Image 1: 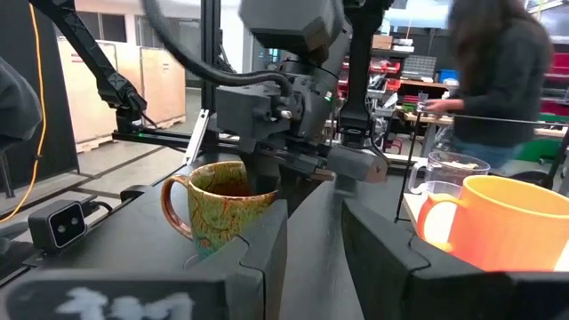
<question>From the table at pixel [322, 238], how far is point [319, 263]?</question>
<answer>About 0.055 m</answer>
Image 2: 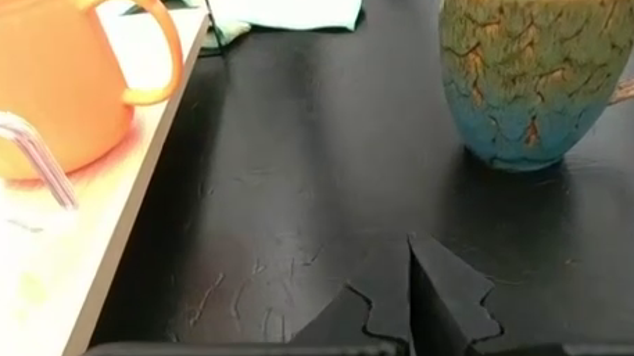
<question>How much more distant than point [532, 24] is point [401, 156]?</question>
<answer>About 0.099 m</answer>
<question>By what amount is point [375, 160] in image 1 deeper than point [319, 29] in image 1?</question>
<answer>About 0.041 m</answer>
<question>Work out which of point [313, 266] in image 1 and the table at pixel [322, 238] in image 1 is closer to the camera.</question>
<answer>Point [313, 266] in image 1</answer>
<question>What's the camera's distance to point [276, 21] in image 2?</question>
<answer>About 0.467 m</answer>
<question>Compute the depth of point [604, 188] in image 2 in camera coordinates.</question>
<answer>About 0.235 m</answer>
